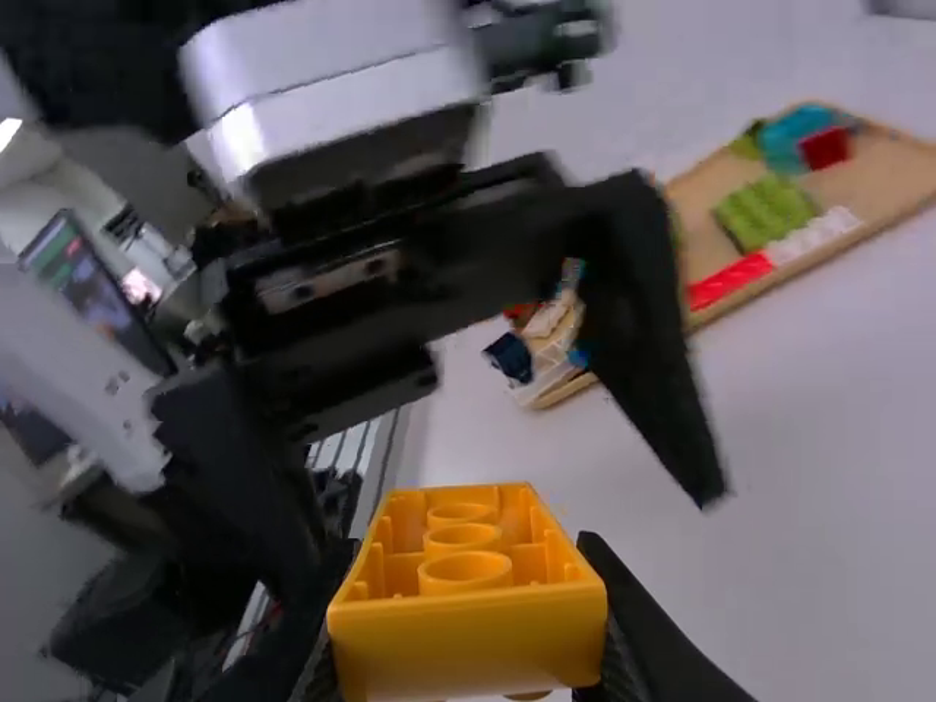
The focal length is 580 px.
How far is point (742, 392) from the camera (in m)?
0.390
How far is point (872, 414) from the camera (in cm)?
31.8
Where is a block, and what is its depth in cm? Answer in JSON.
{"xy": [465, 587], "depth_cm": 7.2}
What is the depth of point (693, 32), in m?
0.679
